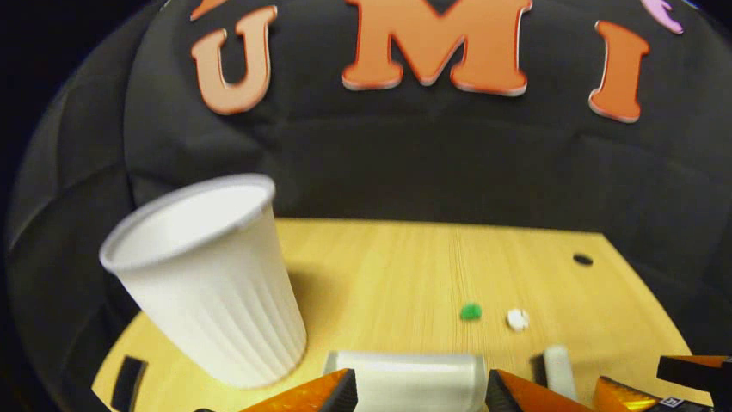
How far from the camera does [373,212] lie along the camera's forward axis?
567mm

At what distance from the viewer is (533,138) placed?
407 millimetres

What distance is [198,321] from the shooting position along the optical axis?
17.2cm

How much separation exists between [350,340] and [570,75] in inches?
22.49

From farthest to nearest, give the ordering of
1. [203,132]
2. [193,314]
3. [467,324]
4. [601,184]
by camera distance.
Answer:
[203,132], [601,184], [467,324], [193,314]

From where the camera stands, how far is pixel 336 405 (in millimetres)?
85

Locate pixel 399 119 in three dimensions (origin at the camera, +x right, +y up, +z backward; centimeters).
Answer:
(5.2, 17.5, -46.2)

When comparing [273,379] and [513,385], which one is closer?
[513,385]

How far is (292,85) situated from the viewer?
1.539ft

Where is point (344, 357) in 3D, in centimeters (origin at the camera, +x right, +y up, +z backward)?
(-2.9, -17.3, -24.3)

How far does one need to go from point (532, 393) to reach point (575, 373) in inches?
8.48

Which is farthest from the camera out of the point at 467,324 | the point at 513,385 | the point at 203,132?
the point at 203,132

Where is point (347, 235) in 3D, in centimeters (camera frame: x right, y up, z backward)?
(-3.8, -6.4, -53.8)

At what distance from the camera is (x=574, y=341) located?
221mm

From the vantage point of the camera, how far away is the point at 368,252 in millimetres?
472

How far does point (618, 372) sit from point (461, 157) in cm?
45.7

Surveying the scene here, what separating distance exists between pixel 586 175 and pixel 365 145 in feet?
1.393

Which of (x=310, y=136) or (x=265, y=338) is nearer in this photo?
(x=265, y=338)

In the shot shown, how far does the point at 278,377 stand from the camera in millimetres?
230

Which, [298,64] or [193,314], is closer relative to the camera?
[193,314]

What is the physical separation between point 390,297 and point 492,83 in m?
0.422

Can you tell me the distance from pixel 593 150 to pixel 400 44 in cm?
40.4

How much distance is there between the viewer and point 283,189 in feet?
1.901
